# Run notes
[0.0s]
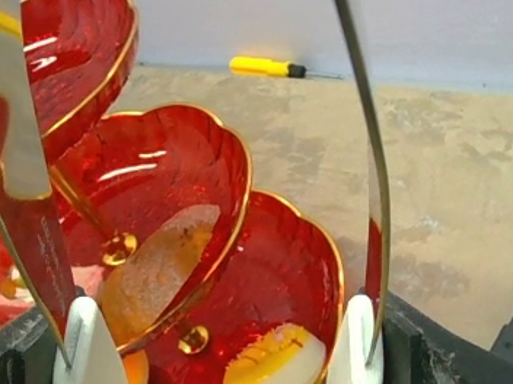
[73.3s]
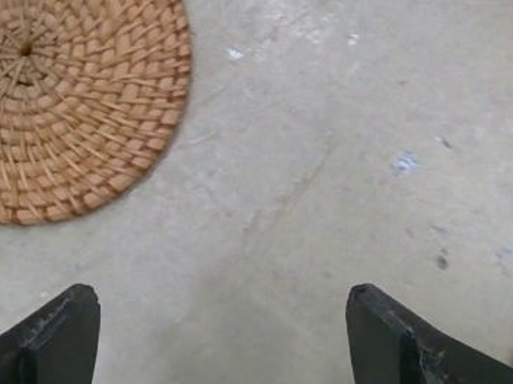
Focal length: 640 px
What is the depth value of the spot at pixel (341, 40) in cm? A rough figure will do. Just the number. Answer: 21
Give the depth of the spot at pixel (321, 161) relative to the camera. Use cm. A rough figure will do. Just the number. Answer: 20
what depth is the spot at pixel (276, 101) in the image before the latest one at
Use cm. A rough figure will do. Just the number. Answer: 63
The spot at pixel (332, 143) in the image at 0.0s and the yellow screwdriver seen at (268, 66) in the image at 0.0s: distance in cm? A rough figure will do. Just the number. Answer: 16
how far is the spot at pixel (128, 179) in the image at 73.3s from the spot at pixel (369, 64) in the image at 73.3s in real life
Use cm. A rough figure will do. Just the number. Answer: 8
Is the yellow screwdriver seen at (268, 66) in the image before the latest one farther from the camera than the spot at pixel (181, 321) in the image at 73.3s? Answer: Yep
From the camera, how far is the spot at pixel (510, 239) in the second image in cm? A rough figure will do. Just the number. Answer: 19
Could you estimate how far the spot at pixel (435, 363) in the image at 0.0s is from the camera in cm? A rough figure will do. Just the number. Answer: 10
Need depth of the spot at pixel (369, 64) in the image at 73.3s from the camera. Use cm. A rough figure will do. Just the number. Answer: 20
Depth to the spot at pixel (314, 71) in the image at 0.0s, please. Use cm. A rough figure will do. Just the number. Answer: 66
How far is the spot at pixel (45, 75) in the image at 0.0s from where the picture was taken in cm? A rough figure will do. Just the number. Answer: 30
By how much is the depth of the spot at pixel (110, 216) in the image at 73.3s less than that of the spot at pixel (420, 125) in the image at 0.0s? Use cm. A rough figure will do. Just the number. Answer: 33
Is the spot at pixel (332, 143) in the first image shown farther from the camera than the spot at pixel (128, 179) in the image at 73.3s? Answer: Yep
